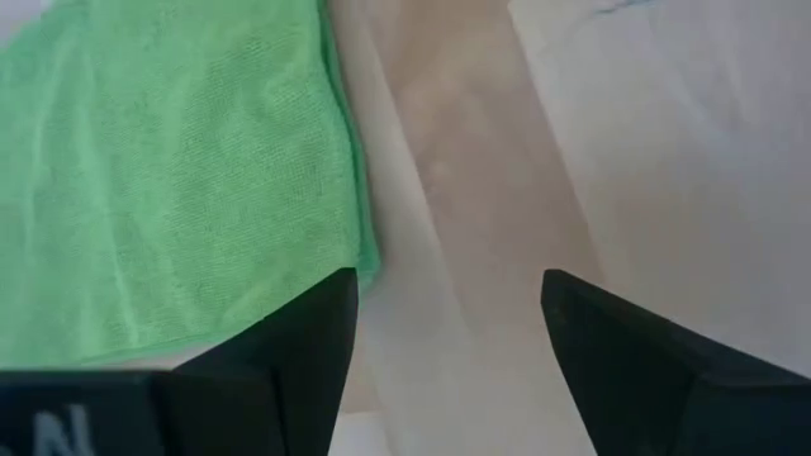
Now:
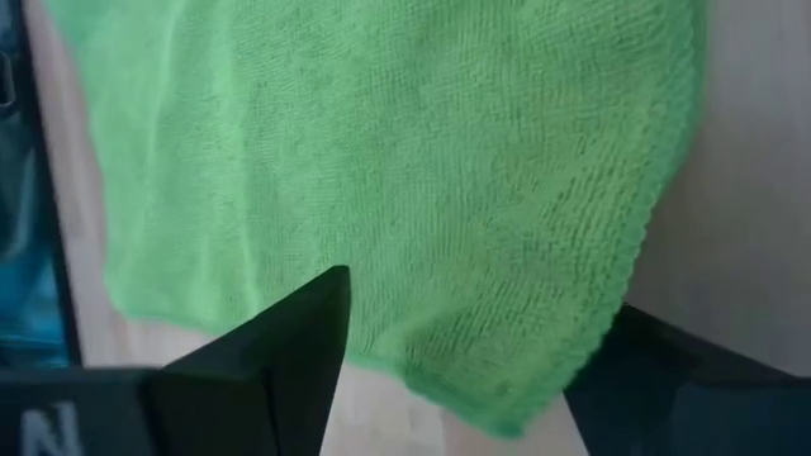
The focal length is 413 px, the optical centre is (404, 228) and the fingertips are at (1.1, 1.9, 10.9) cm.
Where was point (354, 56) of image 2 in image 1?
[176, 127]
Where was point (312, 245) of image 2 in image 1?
[170, 264]
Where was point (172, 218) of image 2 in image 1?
[55, 272]
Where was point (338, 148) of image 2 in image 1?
[176, 192]
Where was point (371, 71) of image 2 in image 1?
[187, 136]
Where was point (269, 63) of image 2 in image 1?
[121, 141]
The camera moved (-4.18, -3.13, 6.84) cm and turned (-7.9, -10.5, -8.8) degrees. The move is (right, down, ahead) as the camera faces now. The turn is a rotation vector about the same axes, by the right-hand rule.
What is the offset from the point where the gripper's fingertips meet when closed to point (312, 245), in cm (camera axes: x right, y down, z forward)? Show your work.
In image 1: (170, 264)
Lens distortion: small
Corrected for the turn = (170, 264) rotated by (7.9, 10.5, 8.8) degrees = (263, 178)
Disparity in y = 178 - 245 = -67 px
Pixels from centre = 178 - 228 = -50 px
Depth = (focal length * move down - pixels from centre * move ahead) / disparity = (413 * (-3.13) - (-50) * 6.84) / (-67) = (-1292.69 - (-342)) / (-67) = -950.69 / (-67) = 14.2 cm
Right of the camera = (x - centre x) * depth / focal length = (312 - 404) * 14.2 / 413 = -3.2 cm
Down from the camera = (y - centre y) * depth / focal length = (245 - 228) * 14.2 / 413 = 0.6 cm
Offset = (right, down, depth) - fingertips = (-3.2, 0.6, 14.2) - (1.1, 1.9, 10.9) = (-4.3, -1.3, 3.3) cm
If I closed now, would that point be between the fingertips? no
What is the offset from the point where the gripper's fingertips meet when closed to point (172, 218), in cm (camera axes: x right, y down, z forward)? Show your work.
In image 1: (55, 272)
Lens distortion: small
Corrected for the turn = (55, 272) rotated by (7.9, 10.5, 8.8) degrees = (169, 171)
Disparity in y = 171 - 218 = -47 px
Pixels from centre = 171 - 228 = -57 px
Depth = (focal length * move down - pixels from centre * move ahead) / disparity = (413 * (-3.13) - (-57) * 6.84) / (-47) = (-1292.69 - (-389.88)) / (-47) = -902.81 / (-47) = 19.2 cm
Right of the camera = (x - centre x) * depth / focal length = (172 - 404) * 19.2 / 413 = -10.8 cm
Down from the camera = (y - centre y) * depth / focal length = (218 - 228) * 19.2 / 413 = -0.5 cm
Offset = (right, down, depth) - fingertips = (-10.8, -0.5, 19.2) - (1.1, 1.9, 10.9) = (-11.9, -2.4, 8.3) cm
If I closed now, would that point be between the fingertips? no
